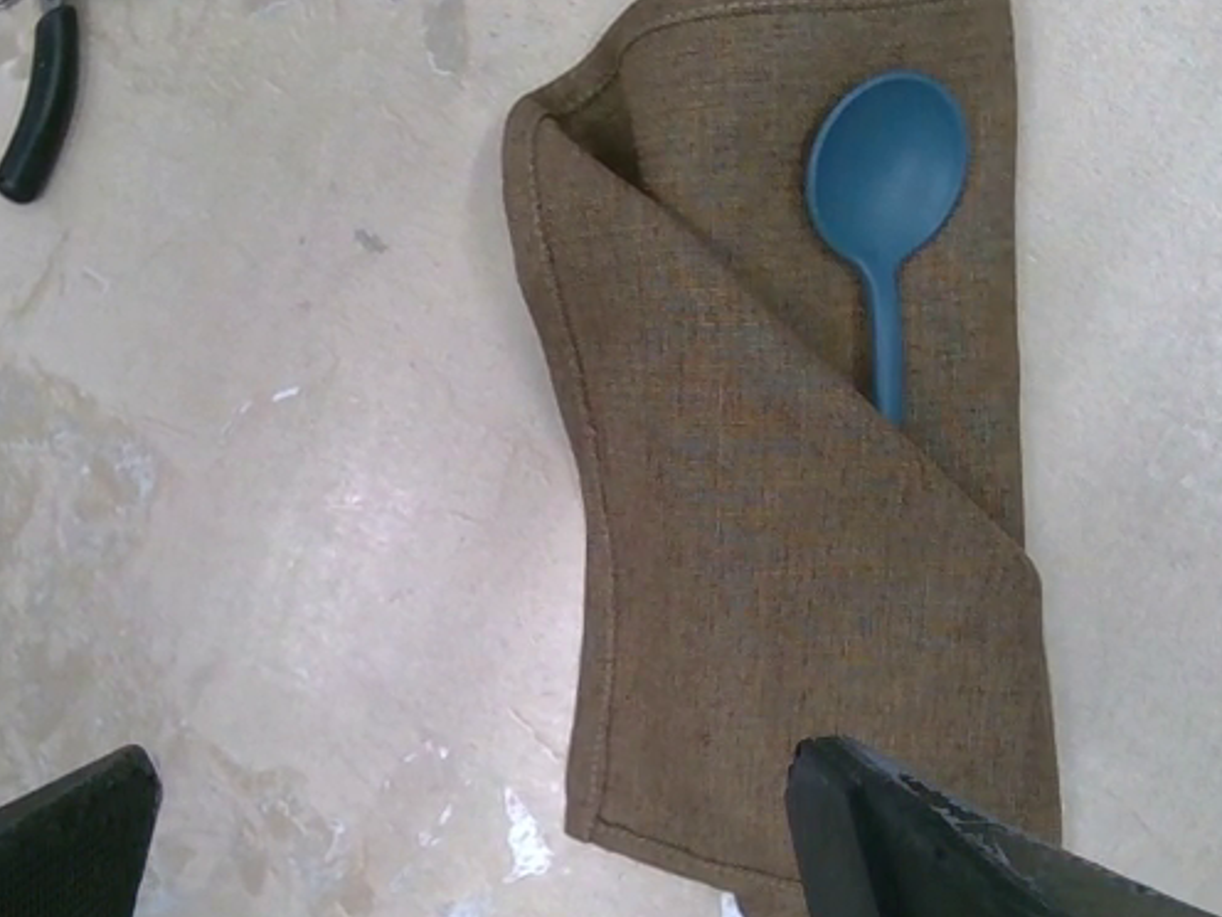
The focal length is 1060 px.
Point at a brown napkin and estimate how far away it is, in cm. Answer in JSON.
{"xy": [814, 602], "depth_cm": 28.0}
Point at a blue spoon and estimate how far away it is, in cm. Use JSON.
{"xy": [893, 139], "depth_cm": 25.7}
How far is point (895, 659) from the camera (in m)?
0.28
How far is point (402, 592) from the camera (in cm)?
33.1
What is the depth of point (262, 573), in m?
0.34
